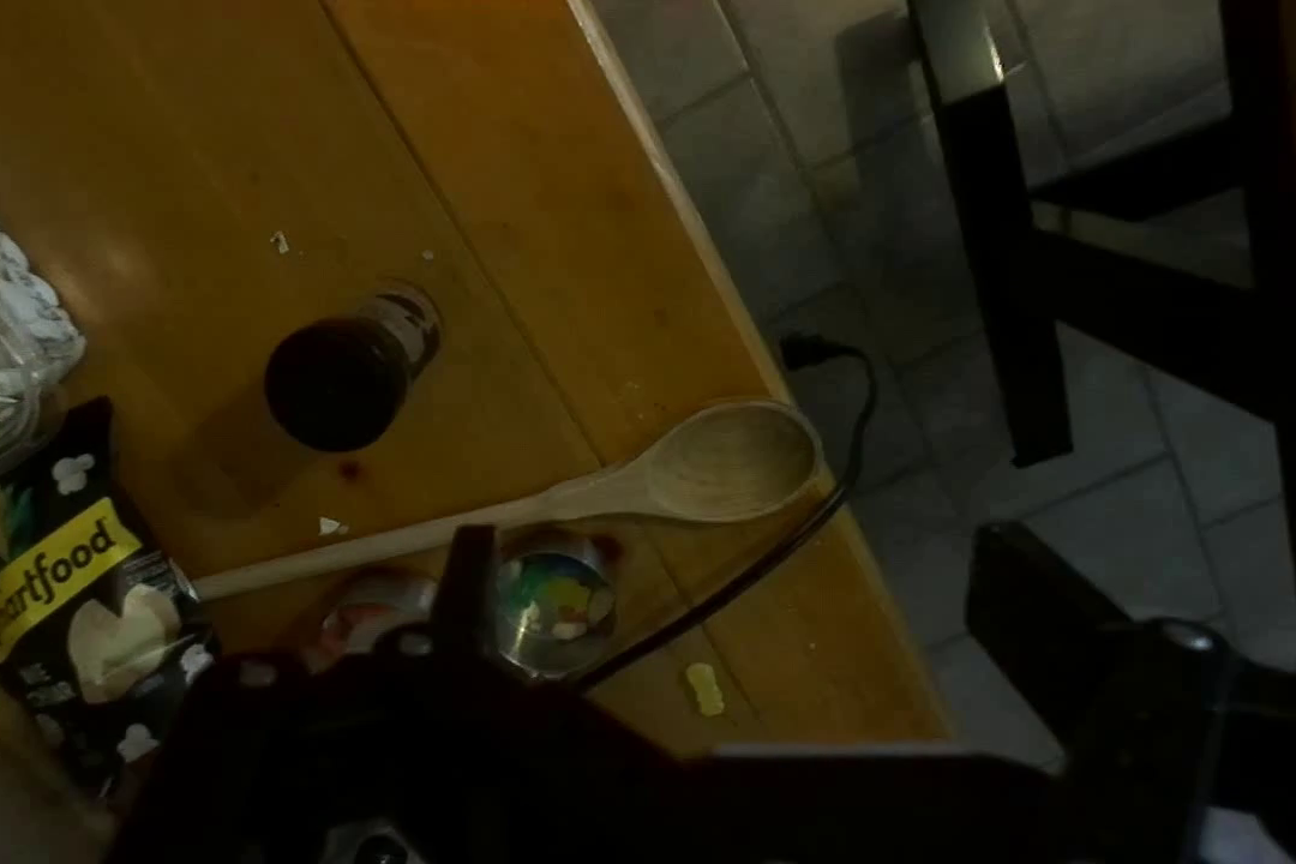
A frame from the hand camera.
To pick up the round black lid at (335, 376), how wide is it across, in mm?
43 millimetres.
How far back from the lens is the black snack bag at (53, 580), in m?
0.382 metres.
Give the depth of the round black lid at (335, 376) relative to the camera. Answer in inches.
11.0 inches.
